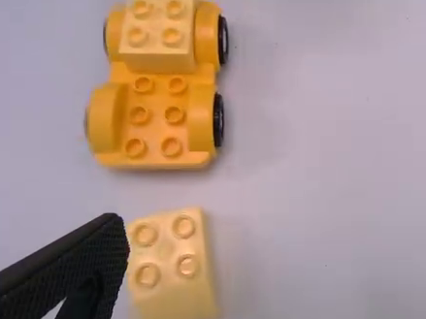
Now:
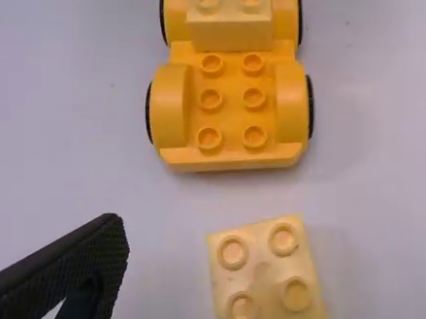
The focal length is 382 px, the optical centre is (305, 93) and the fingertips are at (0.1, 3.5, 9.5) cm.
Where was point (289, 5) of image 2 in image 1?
[210, 35]
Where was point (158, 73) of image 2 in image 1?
[94, 95]
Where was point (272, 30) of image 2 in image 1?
[192, 58]
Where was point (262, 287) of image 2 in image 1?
[163, 260]
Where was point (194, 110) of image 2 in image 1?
[124, 123]
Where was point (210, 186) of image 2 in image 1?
[139, 180]
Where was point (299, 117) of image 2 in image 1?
[205, 133]
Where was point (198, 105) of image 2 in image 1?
[127, 119]
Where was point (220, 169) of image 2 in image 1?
[146, 168]
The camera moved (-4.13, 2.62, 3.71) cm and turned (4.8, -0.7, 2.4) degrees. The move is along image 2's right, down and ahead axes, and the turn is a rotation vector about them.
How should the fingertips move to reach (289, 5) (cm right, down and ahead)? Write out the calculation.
Same point in image 1: (210, 35)
Lens distortion: small
Corrected for the turn = (210, 35) rotated by (-4.8, 0.7, -2.4) degrees = (214, 71)
Shift in x = 214 - 289 = -75 px
Pixels from centre = 214 - 305 = -91 px
Depth = (focal length × move right - pixels from centre × move ahead) / shift = (382 × (-4.13) - (-91) × 3.71) / (-75) = (-1577.66 - (-337.61)) / (-75) = -1240.05 / (-75) = 16.5 cm
Right of the camera = (x - centre x) × depth / focal length = (289 - 305) × 16.5 / 382 = -0.7 cm
Down from the camera = (y - centre y) × depth / focal length = (5 - 93) × 16.5 / 382 = -3.8 cm
From the fingertips = (right, down, depth) - fingertips = (-0.7, -3.8, 16.5) - (0.1, 3.5, 9.5) = (-0.8, -7.3, 7.0) cm
Is that point where the fingertips would close? no
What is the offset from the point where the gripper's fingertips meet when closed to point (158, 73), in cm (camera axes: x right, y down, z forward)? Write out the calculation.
Same point in image 1: (94, 95)
Lens distortion: small
Corrected for the turn = (94, 95) rotated by (-4.8, 0.7, -2.4) degrees = (100, 136)
Shift in y = 136 - 73 = 63 px
Pixels from centre = 136 - 93 = 43 px
Depth = (focal length × move down - pixels from centre × move ahead) / shift = (382 × 2.62 - 43 × 3.71) / 63 = (1000.84 - 159.53) / 63 = 841.31 / 63 = 13.4 cm
Right of the camera = (x - centre x) × depth / focal length = (158 - 305) × 13.4 / 382 = -5.2 cm
Down from the camera = (y - centre y) × depth / focal length = (73 - 93) × 13.4 / 382 = -0.7 cm
From the fingertips = (right, down, depth) - fingertips = (-5.2, -0.7, 13.4) - (0.1, 3.5, 9.5) = (-5.3, -4.2, 3.9) cm
Is that point where the fingertips would close? no
